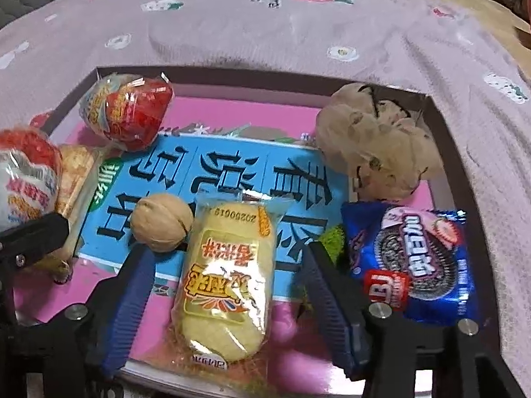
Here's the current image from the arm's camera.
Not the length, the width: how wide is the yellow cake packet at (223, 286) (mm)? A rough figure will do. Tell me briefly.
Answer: Around 41 millimeters, I'd say.
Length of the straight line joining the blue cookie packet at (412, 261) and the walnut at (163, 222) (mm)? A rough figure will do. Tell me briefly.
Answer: Approximately 119 millimeters.
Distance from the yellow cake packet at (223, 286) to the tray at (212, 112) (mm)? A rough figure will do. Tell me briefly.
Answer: Estimated: 163 millimeters.
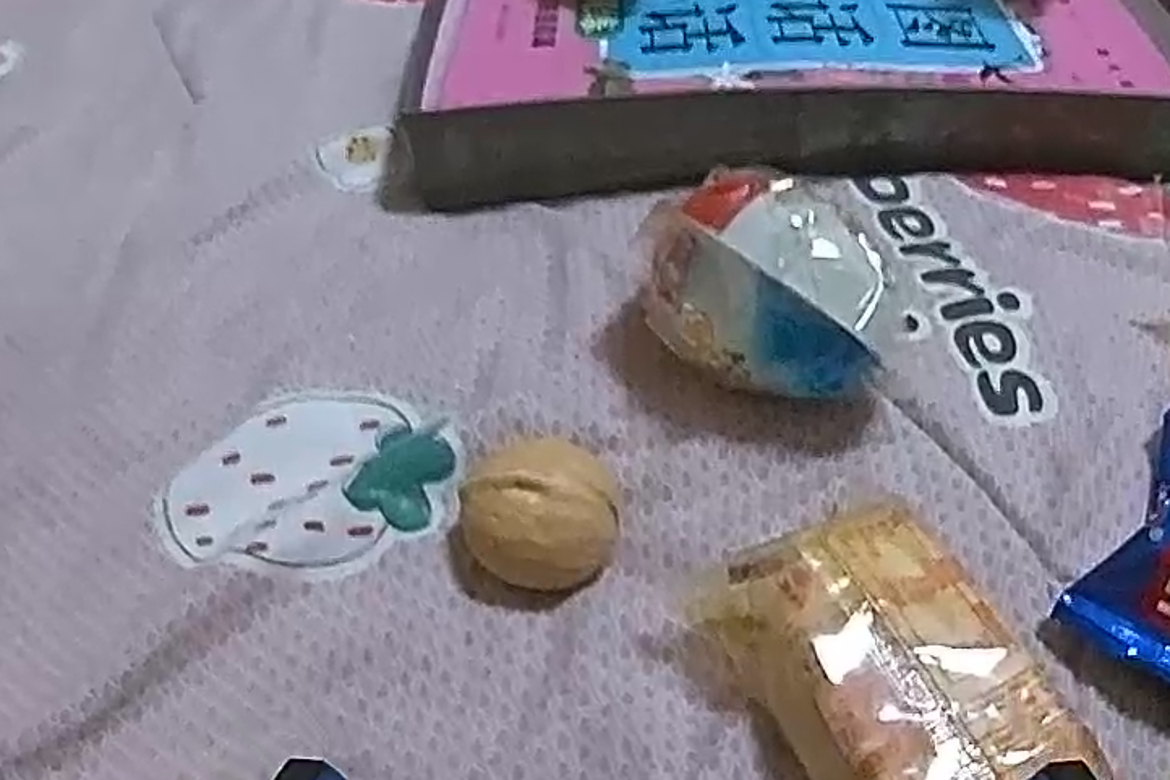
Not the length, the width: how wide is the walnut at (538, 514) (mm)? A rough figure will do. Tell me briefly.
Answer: Around 35 millimeters, I'd say.
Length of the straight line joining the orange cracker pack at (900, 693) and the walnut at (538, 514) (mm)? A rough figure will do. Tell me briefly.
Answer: Approximately 84 millimeters.
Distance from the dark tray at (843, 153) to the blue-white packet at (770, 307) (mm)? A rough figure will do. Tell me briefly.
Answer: Estimated: 119 millimeters.
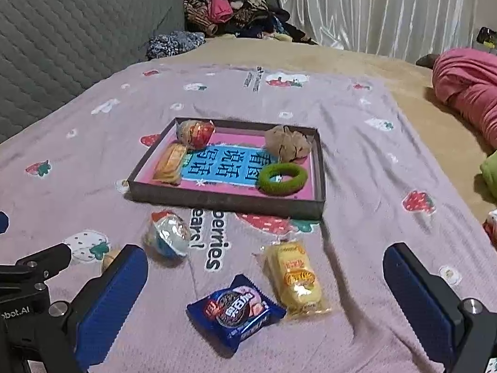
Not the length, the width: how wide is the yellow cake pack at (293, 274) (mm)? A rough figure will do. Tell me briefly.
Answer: Around 47 millimeters, I'd say.
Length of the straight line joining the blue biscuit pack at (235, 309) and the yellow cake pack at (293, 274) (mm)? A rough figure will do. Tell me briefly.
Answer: Approximately 73 millimeters.
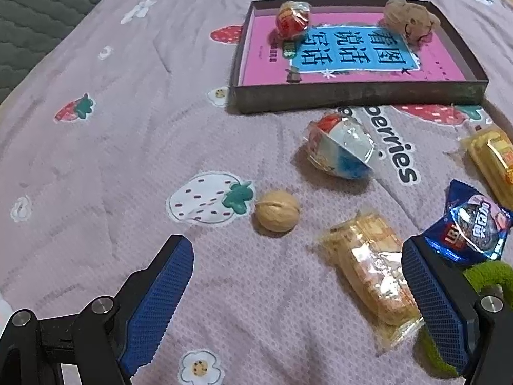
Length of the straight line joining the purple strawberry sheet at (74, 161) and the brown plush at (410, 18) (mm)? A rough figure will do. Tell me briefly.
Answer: Approximately 470 millimeters.
